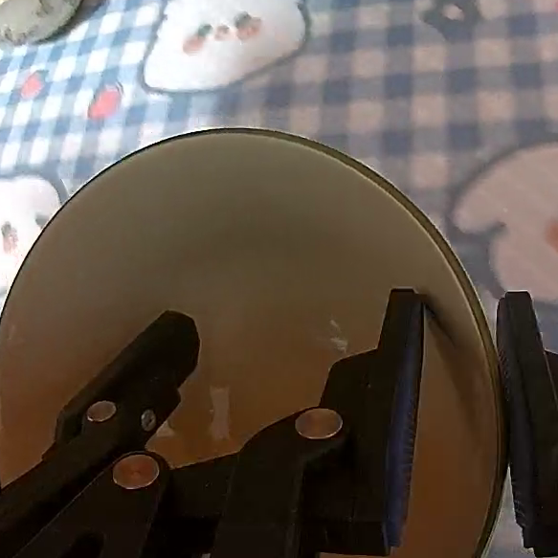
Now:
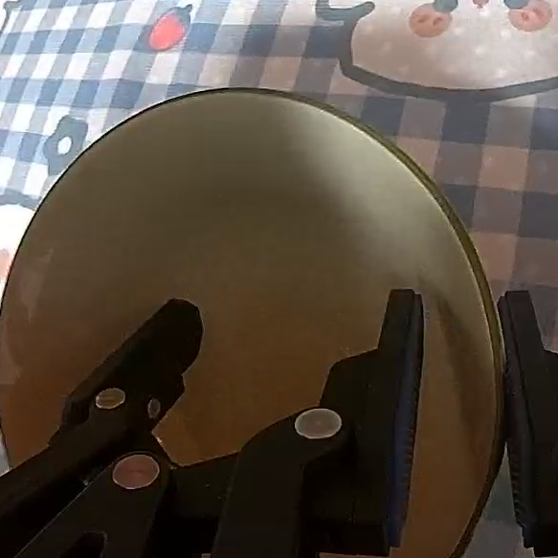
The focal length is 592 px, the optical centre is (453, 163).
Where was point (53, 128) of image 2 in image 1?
hidden
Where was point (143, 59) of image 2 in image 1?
hidden
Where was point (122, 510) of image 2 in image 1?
on the gripper
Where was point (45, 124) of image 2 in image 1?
hidden
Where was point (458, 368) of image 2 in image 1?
on the gripper
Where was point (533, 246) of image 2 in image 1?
out of view
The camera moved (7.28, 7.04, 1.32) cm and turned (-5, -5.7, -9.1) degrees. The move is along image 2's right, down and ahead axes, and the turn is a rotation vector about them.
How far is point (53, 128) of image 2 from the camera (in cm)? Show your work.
In image 1: hidden, so can't triangulate
Depth ≈ 23.0 cm
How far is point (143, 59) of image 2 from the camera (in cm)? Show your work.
In image 1: hidden, so can't triangulate
Depth ≈ 23.4 cm
